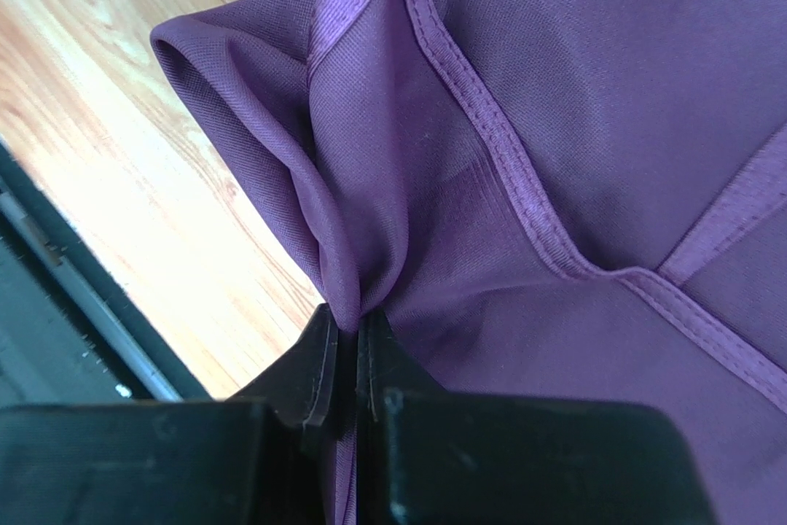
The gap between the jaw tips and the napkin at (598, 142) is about 3.4in.
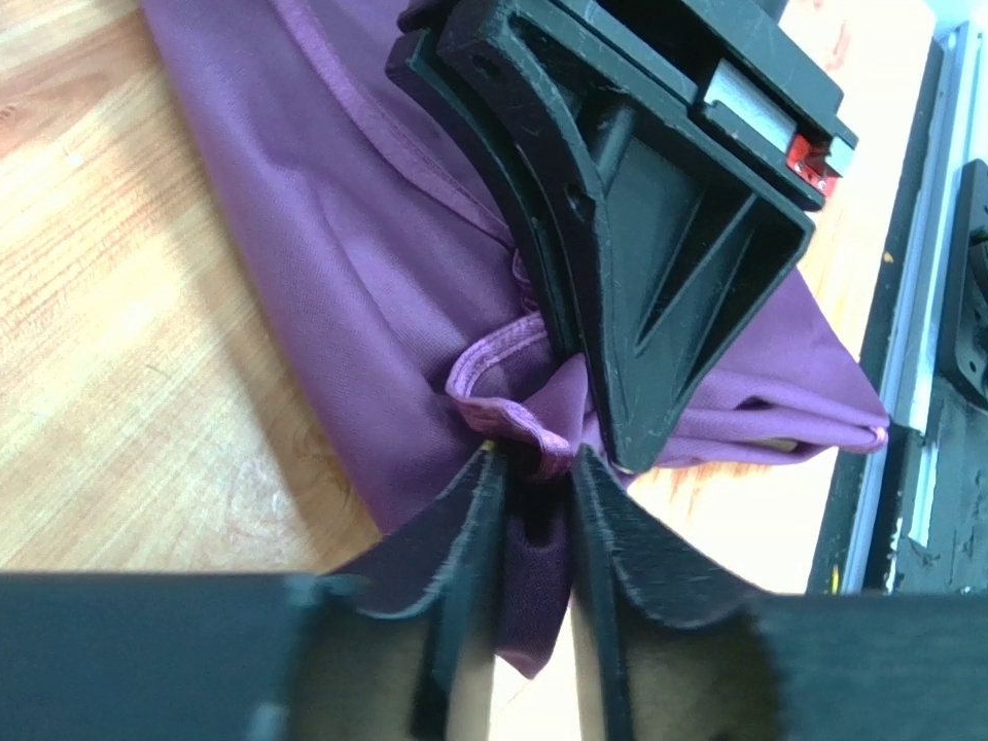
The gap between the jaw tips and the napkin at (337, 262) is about 2.7in.
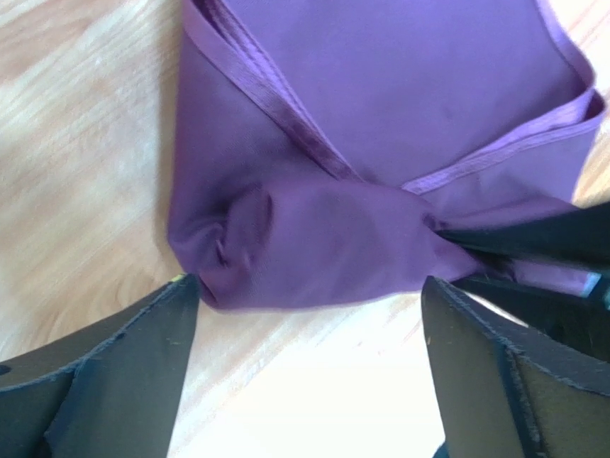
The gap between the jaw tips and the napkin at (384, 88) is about 4.5in.
